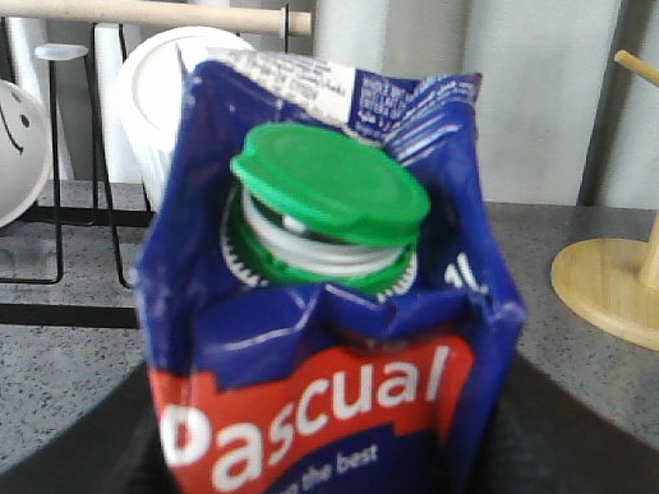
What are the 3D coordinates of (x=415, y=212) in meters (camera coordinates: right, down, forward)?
(0.012, -0.005, 0.083)

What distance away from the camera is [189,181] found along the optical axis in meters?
0.081

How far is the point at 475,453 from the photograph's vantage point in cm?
9.0

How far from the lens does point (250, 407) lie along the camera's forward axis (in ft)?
0.239

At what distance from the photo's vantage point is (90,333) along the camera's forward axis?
0.368 m

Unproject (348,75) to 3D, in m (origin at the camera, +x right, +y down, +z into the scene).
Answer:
(0.003, -0.028, 0.101)

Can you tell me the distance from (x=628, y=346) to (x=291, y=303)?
380 mm

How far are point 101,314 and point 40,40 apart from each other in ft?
0.710

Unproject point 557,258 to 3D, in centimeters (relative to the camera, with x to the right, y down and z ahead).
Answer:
(16.5, 0.8, 45.4)

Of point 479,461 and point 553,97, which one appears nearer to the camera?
point 479,461

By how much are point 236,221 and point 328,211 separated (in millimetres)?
14

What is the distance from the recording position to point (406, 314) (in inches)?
3.01

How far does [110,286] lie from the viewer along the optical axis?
40.6 cm

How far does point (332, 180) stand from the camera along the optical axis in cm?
8.2

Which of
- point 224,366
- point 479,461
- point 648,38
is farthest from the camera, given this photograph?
point 648,38

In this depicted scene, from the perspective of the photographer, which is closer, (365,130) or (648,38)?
(365,130)

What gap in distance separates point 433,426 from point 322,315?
0.089 feet

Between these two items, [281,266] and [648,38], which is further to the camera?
[648,38]

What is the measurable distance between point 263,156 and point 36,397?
0.292 m

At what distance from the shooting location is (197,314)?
2.90 inches

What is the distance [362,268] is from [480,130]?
1.547 ft

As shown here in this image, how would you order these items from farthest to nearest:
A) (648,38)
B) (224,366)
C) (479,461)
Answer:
1. (648,38)
2. (479,461)
3. (224,366)

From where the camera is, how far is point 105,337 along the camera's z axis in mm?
366
